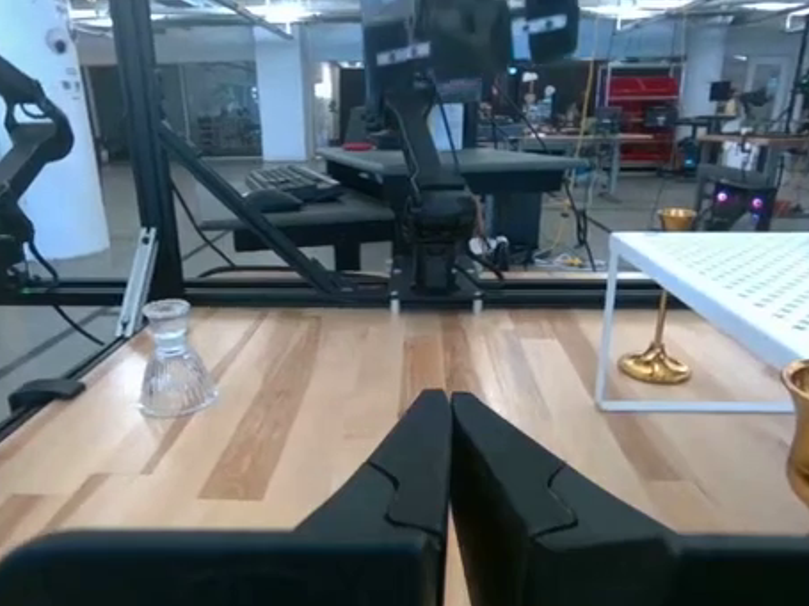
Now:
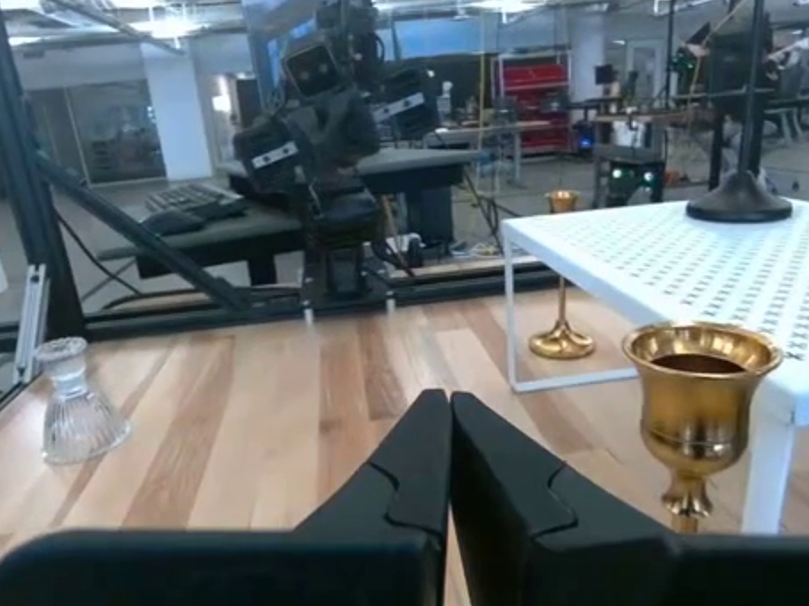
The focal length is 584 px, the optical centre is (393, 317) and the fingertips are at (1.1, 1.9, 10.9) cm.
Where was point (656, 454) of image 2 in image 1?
[802, 495]
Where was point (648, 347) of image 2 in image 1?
[808, 382]
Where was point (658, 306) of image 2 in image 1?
[789, 341]
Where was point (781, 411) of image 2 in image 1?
out of view
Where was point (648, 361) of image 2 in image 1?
out of view
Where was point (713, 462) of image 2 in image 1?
out of view
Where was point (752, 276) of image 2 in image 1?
out of view
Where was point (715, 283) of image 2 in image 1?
out of view
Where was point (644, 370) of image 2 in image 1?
[805, 404]
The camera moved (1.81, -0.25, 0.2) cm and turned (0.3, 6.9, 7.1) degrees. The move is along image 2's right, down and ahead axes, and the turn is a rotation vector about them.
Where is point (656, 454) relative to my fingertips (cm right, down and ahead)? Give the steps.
Match in image 1: (802, 495)
Lens distortion: small
Without the rotation = (802, 495) rotated by (-0.3, -6.9, -7.1) degrees = (723, 441)
Disparity in x = 723 − 656 = 67 px
Pixels from centre = 723 − 393 = 330 px
Depth = (focal length × move right − pixels from centre × move ahead) ÷ disparity = (584 × 1.81 − 330 × 0.2) ÷ 67 = (1057.04 − 66) ÷ 67 = 991.04 ÷ 67 = 14.8 cm
Right of the camera = (x − centre x) × depth ÷ focal length = (656 − 393) × 14.8 ÷ 584 = 6.7 cm
Down from the camera = (y − centre y) × depth ÷ focal length = (454 − 317) × 14.8 ÷ 584 = 3.5 cm
From the fingertips = (right, down, depth) − fingertips = (6.7, 3.5, 14.8) − (1.1, 1.9, 10.9) = (5.6, 1.6, 3.9) cm
Between the fingers? no
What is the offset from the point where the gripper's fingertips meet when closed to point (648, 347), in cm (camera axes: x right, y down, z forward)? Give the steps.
Match in image 1: (808, 382)
Lens distortion: small
Without the rotation = (808, 382) rotated by (-0.3, -6.9, -7.1) degrees = (715, 336)
Disparity in x = 715 − 648 = 67 px
Pixels from centre = 715 − 393 = 322 px
Depth = (focal length × move right − pixels from centre × move ahead) ÷ disparity = (584 × 1.81 − 322 × 0.2) ÷ 67 = (1057.04 − 64.4) ÷ 67 = 992.64 ÷ 67 = 14.8 cm
Right of the camera = (x − centre x) × depth ÷ focal length = (648 − 393) × 14.8 ÷ 584 = 6.5 cm
Down from the camera = (y − centre y) × depth ÷ focal length = (347 − 317) × 14.8 ÷ 584 = 0.8 cm
From the fingertips = (right, down, depth) − fingertips = (6.5, 0.8, 14.8) − (1.1, 1.9, 10.9) = (5.4, -1.1, 3.9) cm
Between the fingers? no
